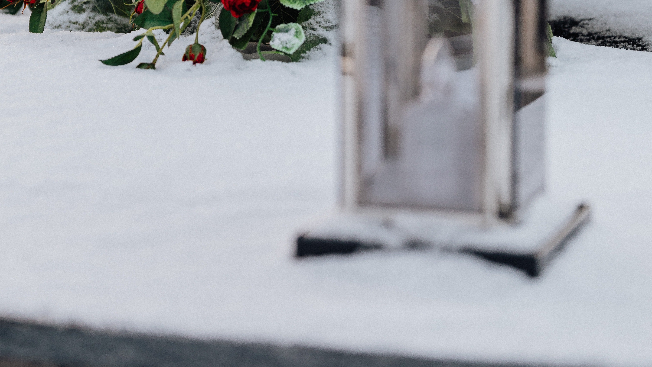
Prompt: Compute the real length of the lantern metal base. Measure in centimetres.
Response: close to 19.0 centimetres

